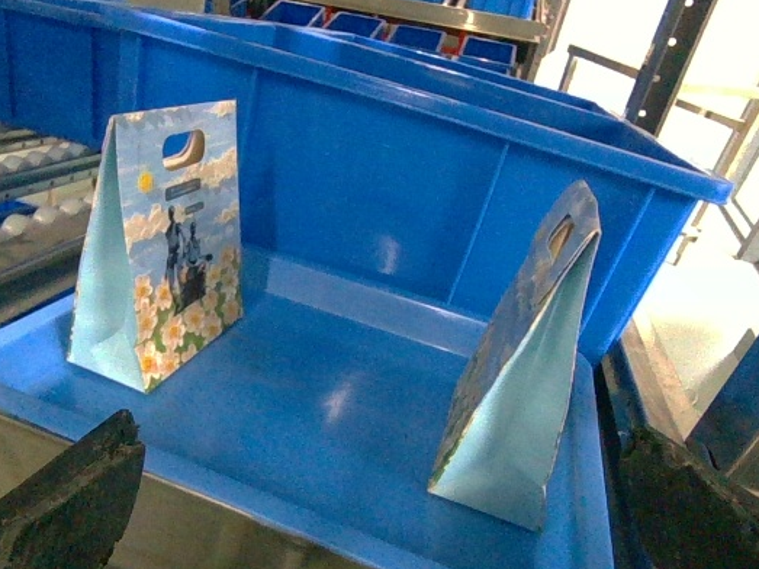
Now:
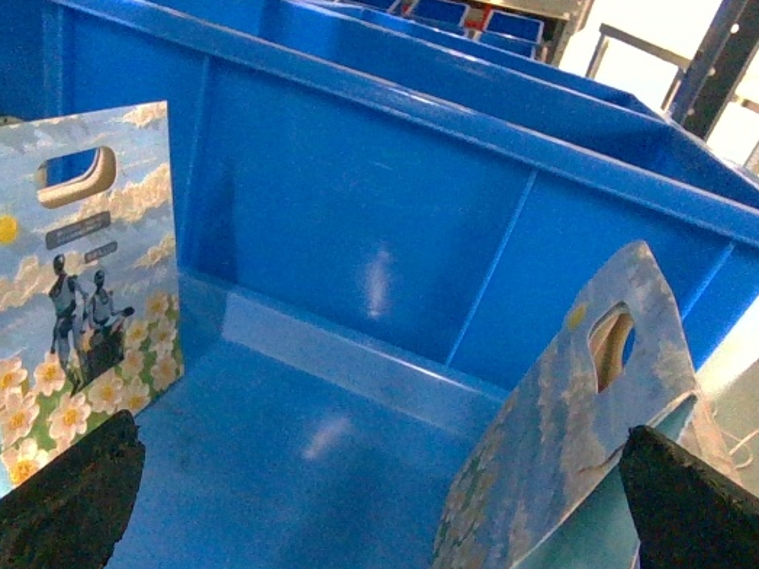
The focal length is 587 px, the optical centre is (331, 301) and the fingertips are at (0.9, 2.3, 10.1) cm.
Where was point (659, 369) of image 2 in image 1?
[583, 230]
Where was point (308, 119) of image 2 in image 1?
[330, 114]
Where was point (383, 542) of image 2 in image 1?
[412, 415]
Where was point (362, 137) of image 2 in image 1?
[372, 126]
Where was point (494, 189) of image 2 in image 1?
[476, 161]
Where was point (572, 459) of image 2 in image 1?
[541, 302]
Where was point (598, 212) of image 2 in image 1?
[557, 174]
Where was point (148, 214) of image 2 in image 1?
[223, 183]
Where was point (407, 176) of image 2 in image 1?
[408, 154]
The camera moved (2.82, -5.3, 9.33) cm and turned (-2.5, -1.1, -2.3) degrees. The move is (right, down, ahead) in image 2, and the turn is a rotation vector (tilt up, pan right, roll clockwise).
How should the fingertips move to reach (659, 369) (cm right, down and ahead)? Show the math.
Same point in image 1: (583, 230)
Lens distortion: small
Corrected for the turn = (583, 230) rotated by (2.5, 1.1, 2.3) degrees = (601, 214)
Shift in y = 214 - 369 = -155 px
Pixels from centre = 214 - 301 = -87 px
Depth = (focal length * move down - pixels from centre * move ahead) / shift = (587 * (-5.3) - (-87) * 9.33) / (-155) = (-3111.1 - (-811.71)) / (-155) = -2299.39 / (-155) = 14.8 cm
Right of the camera = (x - centre x) * depth / focal length = (659 - 331) * 14.8 / 587 = 8.3 cm
Down from the camera = (y - centre y) * depth / focal length = (369 - 301) * 14.8 / 587 = 1.7 cm
Offset = (right, down, depth) - fingertips = (8.3, 1.7, 14.8) - (0.9, 2.3, 10.1) = (7.4, -0.6, 4.7) cm
Would the fingertips close on that exact spot? no
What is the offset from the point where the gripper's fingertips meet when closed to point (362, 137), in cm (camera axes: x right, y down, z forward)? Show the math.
Same point in image 1: (372, 126)
Lens distortion: small
Corrected for the turn = (372, 126) rotated by (2.5, 1.1, 2.3) degrees = (392, 99)
Shift in y = 99 - 137 = -38 px
Pixels from centre = 99 - 301 = -202 px
Depth = (focal length * move down - pixels from centre * move ahead) / shift = (587 * (-5.3) - (-202) * 9.33) / (-38) = (-3111.1 - (-1884.66)) / (-38) = -1226.44 / (-38) = 32.3 cm
Right of the camera = (x - centre x) * depth / focal length = (362 - 331) * 32.3 / 587 = 1.7 cm
Down from the camera = (y - centre y) * depth / focal length = (137 - 301) * 32.3 / 587 = -9.0 cm
Offset = (right, down, depth) - fingertips = (1.7, -9.0, 32.3) - (0.9, 2.3, 10.1) = (0.8, -11.3, 22.2) cm
Would the fingertips close on that exact spot? no
